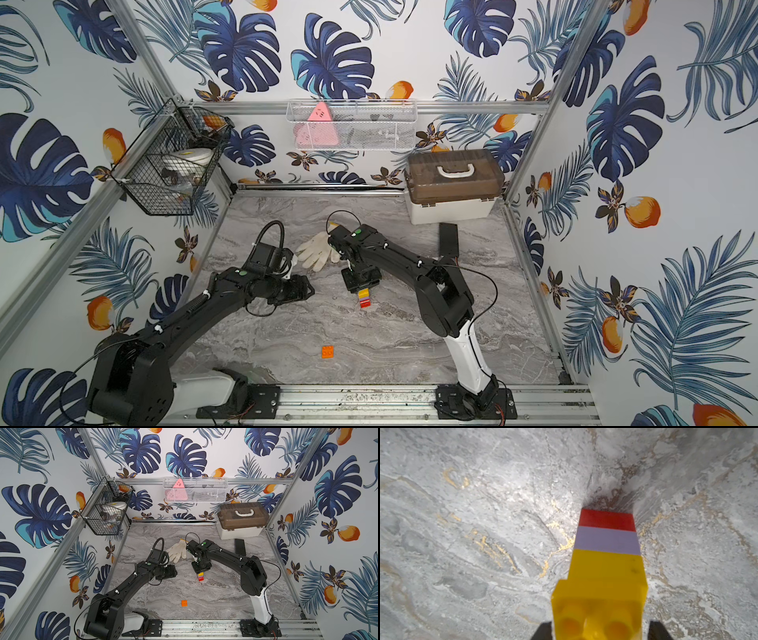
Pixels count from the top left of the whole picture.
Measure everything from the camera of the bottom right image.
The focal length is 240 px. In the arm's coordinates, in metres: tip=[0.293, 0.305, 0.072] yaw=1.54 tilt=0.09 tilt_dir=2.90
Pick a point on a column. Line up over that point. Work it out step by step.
Column: pixel (606, 557)
Spot straight below the gripper: (604, 637)
Gap right in the picture ≈ 0.000 m
Gap up in the picture ≈ 0.022 m
Picture right, in the arm's axes = (cos(yaw), sin(yaw)) = (cos(1.54), sin(1.54)) = (0.031, 1.000)
Picture up, in the arm's axes = (-sin(yaw), cos(yaw)) = (-1.000, 0.031)
Move = gap right × picture right + gap up × picture up = 0.000 × (0.031, 1.000) + 0.022 × (-1.000, 0.031) = (-0.022, 0.001) m
Target = tip + move = (0.293, 0.305) + (-0.022, 0.001) = (0.271, 0.306) m
Length of the move = √((-0.022)² + 0.001²) = 0.022 m
Lined up already (within 0.02 m)? 0.022 ≥ 0.02, so no
